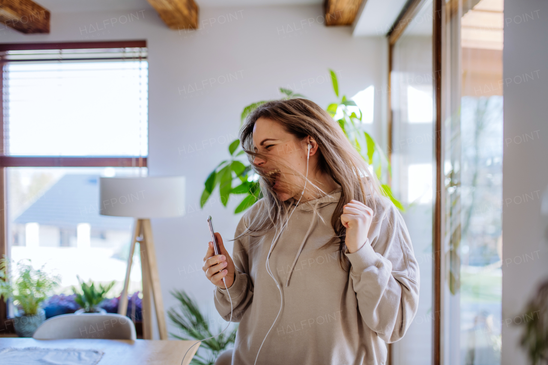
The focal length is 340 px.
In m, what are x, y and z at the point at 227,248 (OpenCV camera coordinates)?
(-0.33, 0.47, 2.39)

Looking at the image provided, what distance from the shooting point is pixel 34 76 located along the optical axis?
2725 millimetres

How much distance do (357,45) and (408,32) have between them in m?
0.48

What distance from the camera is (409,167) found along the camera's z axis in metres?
1.99

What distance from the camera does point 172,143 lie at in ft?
8.36

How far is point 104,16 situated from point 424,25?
2.31m

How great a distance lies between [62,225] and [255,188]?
2040mm

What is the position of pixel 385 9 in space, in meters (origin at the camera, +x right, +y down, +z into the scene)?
(0.67, -1.04, 2.02)

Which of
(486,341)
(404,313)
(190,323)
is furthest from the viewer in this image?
(190,323)

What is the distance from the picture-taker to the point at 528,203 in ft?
2.76

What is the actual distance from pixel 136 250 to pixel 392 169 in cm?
205

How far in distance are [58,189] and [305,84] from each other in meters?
2.15

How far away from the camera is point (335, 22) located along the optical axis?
2.38 metres

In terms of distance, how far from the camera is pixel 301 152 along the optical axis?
1.01 m

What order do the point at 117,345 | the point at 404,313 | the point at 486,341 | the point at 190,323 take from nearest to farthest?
1. the point at 404,313
2. the point at 486,341
3. the point at 117,345
4. the point at 190,323

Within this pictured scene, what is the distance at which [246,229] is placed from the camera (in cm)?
112

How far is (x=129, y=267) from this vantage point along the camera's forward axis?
2182 mm

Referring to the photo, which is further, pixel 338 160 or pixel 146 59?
pixel 146 59

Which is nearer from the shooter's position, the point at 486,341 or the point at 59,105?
the point at 486,341

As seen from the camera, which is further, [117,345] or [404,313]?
[117,345]

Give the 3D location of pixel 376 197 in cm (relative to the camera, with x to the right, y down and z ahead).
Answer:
(31, 5, 102)

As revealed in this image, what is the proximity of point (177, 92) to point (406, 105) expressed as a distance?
1631 mm

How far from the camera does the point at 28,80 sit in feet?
8.95
